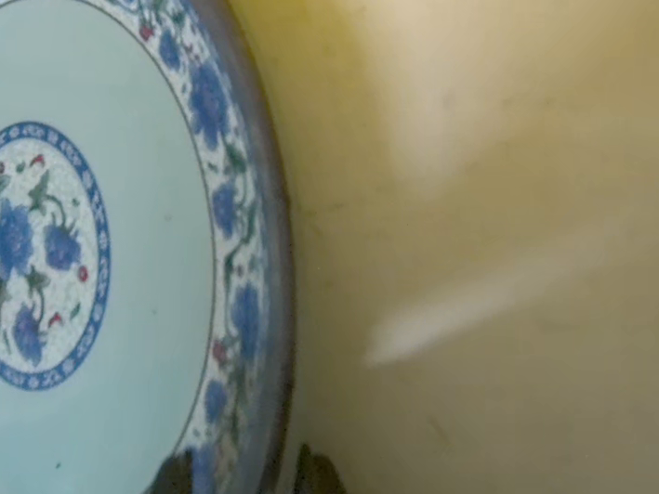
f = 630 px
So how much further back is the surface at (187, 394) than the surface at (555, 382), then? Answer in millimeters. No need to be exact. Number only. 22
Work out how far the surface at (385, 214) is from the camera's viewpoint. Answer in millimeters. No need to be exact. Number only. 96
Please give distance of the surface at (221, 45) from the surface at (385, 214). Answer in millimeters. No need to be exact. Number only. 34
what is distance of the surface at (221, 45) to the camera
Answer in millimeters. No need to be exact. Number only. 90
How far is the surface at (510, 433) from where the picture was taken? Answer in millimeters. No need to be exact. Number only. 92
